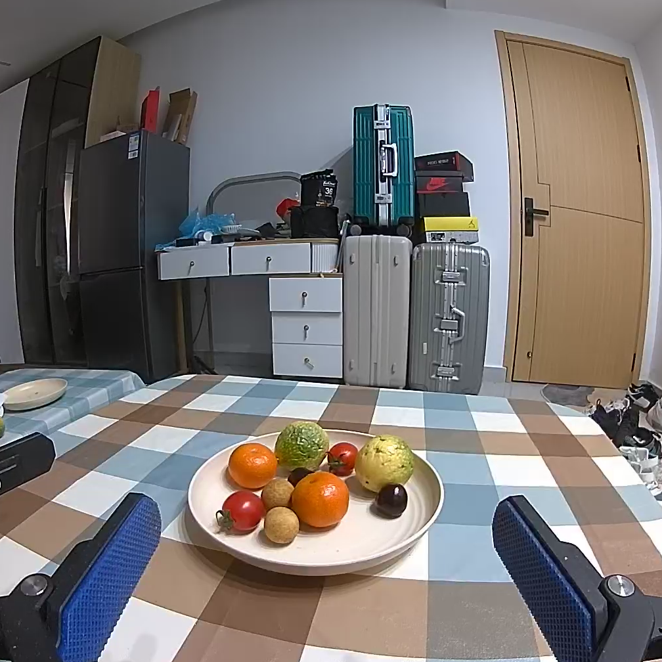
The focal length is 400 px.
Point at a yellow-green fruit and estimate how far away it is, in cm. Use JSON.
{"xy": [384, 463], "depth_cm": 31.5}
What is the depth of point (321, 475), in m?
0.29
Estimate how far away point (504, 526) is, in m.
0.10
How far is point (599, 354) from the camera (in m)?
2.07
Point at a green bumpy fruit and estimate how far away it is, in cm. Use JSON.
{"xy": [302, 444], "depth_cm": 35.2}
